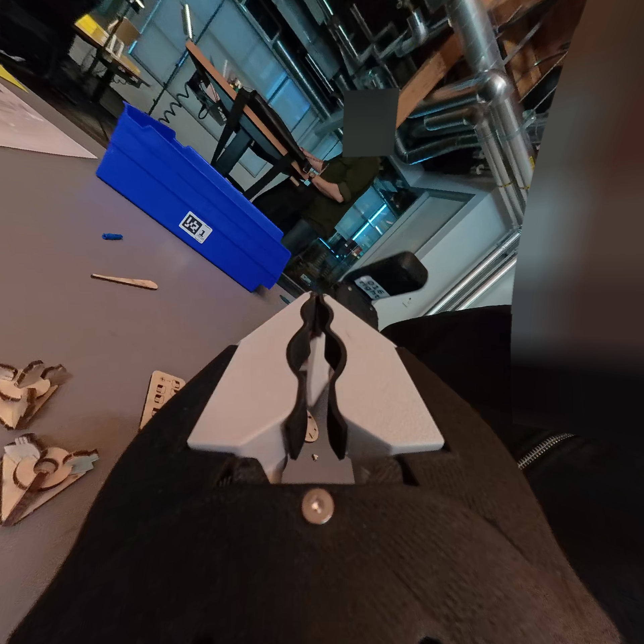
straight-line distance the spot at (505, 243) to the spot at (207, 144) (centimeters): 518
the spot at (433, 147) distance from viewpoint (centimeters): 332
the spot at (92, 469)/the spot at (61, 73) closer to camera: spot at (92, 469)
deeper of the spot at (207, 144) and the spot at (7, 182): spot at (207, 144)
more remote of the spot at (97, 336) and the spot at (505, 243): spot at (505, 243)
line length the spot at (7, 182) to the spot at (92, 469) (centimeters): 27
est. distance the spot at (61, 73) to the spot at (97, 336) (centimeters): 455
